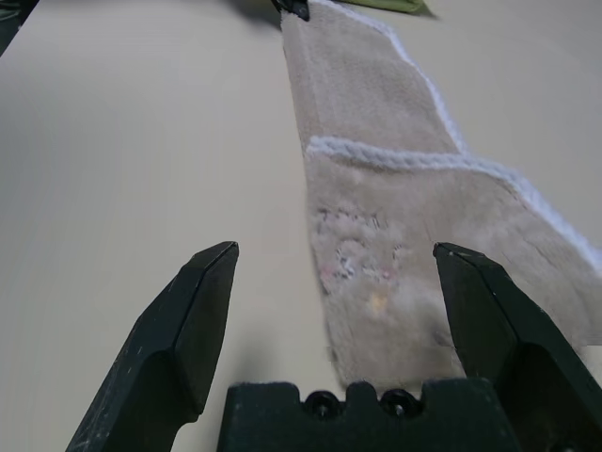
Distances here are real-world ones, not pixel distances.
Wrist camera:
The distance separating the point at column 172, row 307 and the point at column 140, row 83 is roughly 21.9 cm.
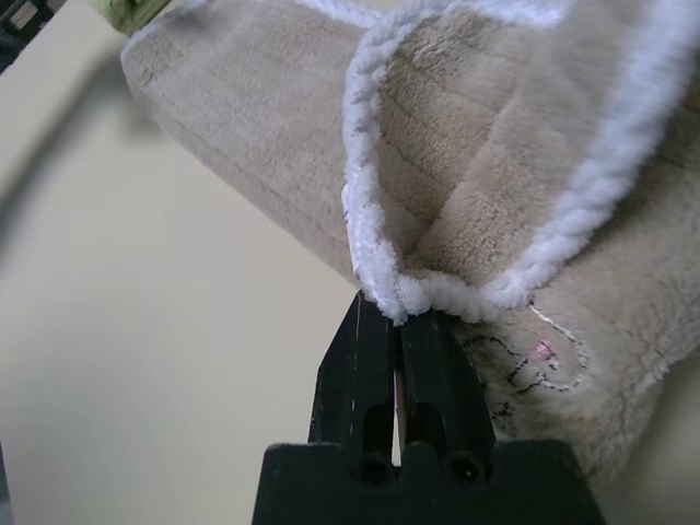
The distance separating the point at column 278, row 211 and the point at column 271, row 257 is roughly 2.3 cm.
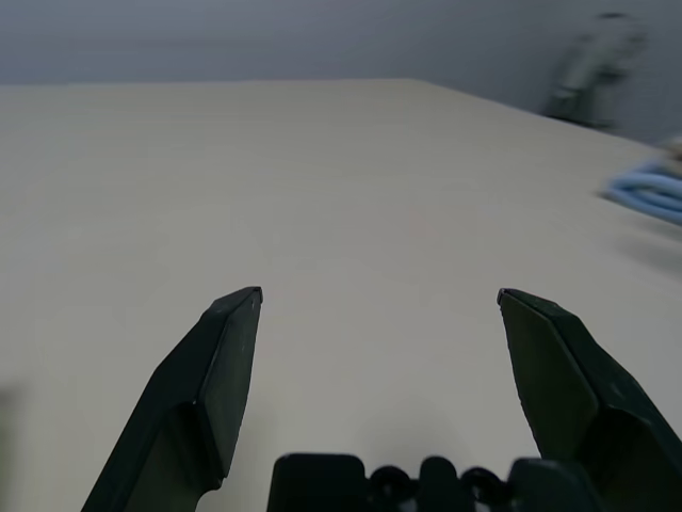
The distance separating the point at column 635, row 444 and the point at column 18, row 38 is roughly 109.0 cm.
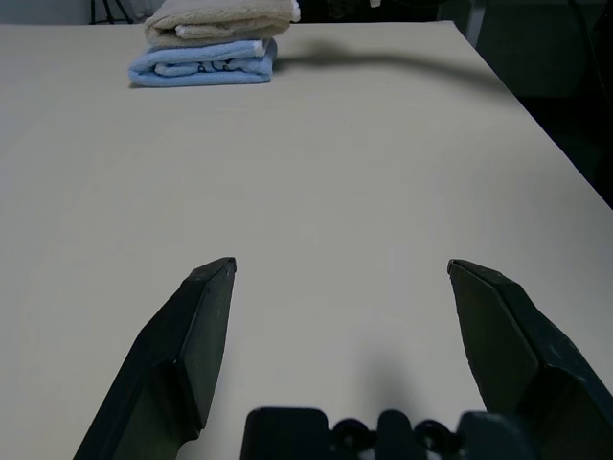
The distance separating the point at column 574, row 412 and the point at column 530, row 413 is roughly 1.0 cm.
